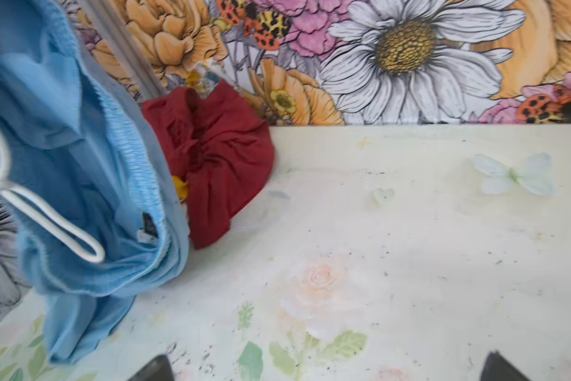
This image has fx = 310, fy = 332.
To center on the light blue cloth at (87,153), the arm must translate left.
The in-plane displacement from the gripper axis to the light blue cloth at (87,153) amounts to 10.0 inches to the left and 1.1 inches down.
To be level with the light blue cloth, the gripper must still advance 10.1 inches.
